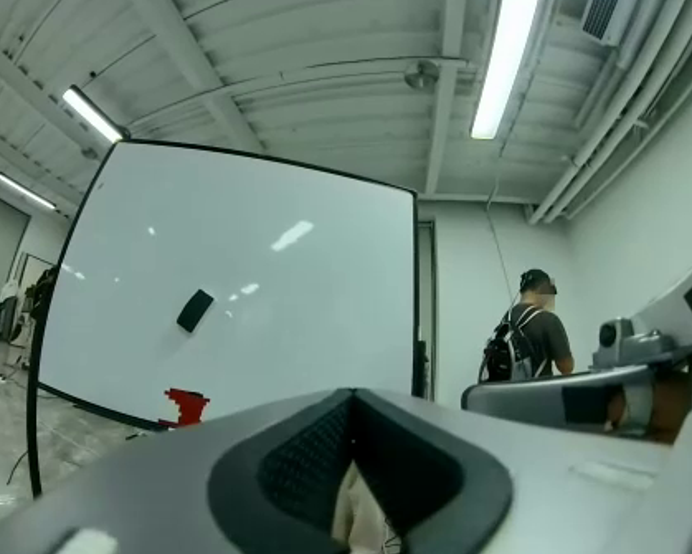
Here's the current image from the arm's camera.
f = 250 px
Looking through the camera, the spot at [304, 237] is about 722 mm away.
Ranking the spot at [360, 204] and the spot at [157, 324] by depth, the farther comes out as the spot at [360, 204].
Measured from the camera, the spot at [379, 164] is 2168 mm away.
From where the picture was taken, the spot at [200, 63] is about 1195 mm away.
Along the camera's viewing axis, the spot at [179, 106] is 1355 mm out.
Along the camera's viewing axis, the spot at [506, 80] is 985 mm out.
